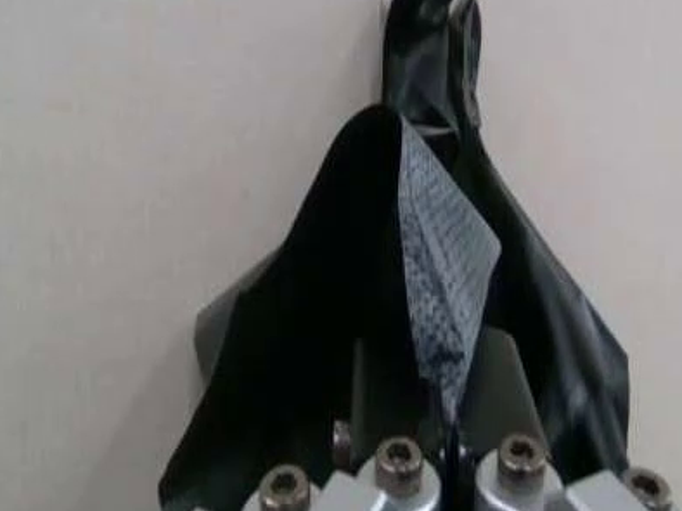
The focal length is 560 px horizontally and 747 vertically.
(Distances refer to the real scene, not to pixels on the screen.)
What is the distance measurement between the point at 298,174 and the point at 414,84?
67mm

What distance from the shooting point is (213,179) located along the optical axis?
264 mm

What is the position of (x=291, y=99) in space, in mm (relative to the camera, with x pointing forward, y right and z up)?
(271, -23, 55)

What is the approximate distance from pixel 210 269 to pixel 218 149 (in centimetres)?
4.2

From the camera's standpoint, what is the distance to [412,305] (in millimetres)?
110

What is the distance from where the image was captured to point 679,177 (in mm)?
385

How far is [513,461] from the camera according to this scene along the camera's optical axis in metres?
0.087

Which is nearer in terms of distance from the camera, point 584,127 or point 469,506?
point 469,506

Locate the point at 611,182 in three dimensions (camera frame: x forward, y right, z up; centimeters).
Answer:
(36.3, 17.8, 3.6)

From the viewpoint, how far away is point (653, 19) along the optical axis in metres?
0.346

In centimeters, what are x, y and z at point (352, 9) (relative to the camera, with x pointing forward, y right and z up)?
(27.4, 0.6, 8.7)

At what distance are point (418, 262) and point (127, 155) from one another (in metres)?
0.177

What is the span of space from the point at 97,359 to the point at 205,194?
0.243 feet

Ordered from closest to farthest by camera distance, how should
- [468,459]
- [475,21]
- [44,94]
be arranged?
[468,459] < [44,94] < [475,21]

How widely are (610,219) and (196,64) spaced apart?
0.273 meters

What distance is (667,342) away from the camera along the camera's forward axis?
416 millimetres

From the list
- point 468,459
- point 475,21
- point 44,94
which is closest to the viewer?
point 468,459

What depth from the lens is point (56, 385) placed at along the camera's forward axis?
0.835ft

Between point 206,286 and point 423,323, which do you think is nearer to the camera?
point 423,323

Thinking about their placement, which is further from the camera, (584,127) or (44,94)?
(584,127)

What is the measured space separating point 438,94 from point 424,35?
2.5cm

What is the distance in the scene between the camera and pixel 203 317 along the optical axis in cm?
27.9

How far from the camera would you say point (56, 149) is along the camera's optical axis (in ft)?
0.783
